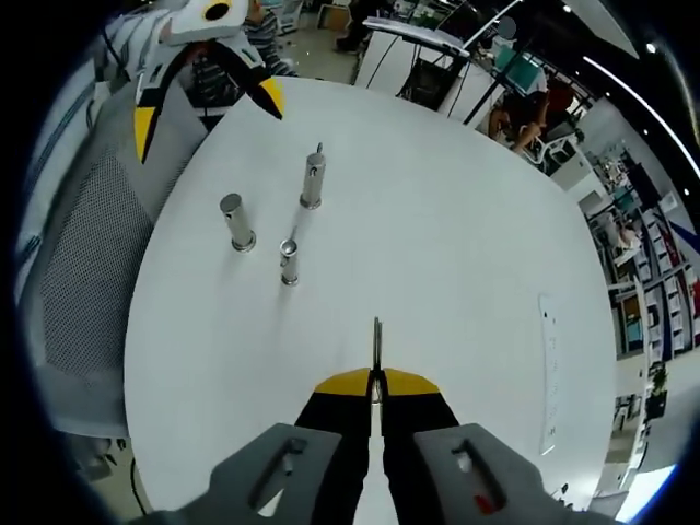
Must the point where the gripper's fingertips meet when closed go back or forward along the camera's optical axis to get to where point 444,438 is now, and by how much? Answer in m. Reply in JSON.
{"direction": "back", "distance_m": 0.075}

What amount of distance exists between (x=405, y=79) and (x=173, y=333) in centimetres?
206.4

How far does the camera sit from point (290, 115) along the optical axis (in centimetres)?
30.9

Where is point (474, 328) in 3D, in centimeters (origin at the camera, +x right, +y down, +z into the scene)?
(13.2, 7.4, 25.2)

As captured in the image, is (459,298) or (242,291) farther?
(459,298)

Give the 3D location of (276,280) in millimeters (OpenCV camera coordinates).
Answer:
(-85, 12, 210)

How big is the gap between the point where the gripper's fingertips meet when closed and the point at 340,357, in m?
0.08

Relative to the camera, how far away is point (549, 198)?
49.4 cm

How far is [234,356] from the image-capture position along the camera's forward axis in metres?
0.17

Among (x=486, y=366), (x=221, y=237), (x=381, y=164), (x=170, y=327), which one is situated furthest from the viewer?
(x=381, y=164)

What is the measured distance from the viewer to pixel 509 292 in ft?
0.96

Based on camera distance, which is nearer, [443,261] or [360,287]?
[360,287]

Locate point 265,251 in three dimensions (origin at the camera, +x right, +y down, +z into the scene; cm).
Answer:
(-10.0, -1.7, 21.7)

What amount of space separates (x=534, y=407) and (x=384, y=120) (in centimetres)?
55.0

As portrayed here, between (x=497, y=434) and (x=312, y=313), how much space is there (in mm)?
279

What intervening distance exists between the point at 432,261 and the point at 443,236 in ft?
0.15

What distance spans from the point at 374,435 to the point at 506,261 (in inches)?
11.99

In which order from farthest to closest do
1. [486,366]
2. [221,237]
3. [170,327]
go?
1. [486,366]
2. [221,237]
3. [170,327]

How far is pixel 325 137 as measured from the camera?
0.30m

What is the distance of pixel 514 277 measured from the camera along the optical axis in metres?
0.31

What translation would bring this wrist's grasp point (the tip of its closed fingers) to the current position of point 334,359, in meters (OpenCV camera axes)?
(-0.032, 0.021, 0.072)

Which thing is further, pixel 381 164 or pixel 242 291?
pixel 381 164

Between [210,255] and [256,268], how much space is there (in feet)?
0.18

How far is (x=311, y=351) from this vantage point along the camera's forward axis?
0.20 meters

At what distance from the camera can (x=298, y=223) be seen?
239mm

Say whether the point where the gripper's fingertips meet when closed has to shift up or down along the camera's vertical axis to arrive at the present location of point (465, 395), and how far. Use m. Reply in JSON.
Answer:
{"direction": "down", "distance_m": 0.083}

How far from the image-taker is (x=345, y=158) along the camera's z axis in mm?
298
